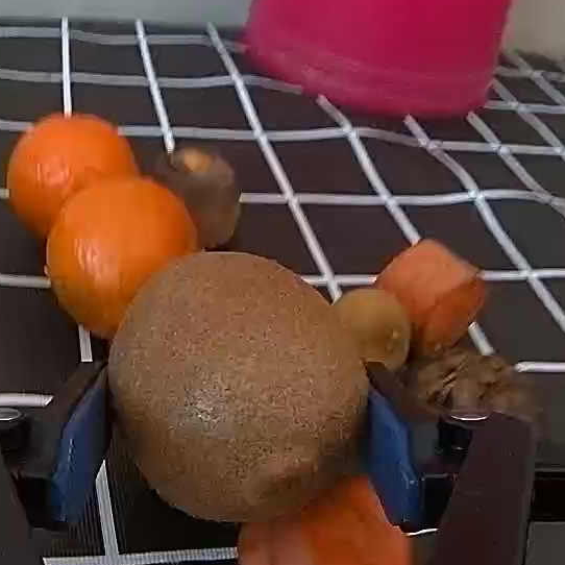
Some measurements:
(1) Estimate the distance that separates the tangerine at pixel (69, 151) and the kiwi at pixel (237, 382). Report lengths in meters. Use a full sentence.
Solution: The straight-line distance between the tangerine at pixel (69, 151) and the kiwi at pixel (237, 382) is 0.114 m.
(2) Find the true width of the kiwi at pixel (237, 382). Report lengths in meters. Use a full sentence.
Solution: A gripper closing on the kiwi at pixel (237, 382) needs an opening of about 0.044 m.
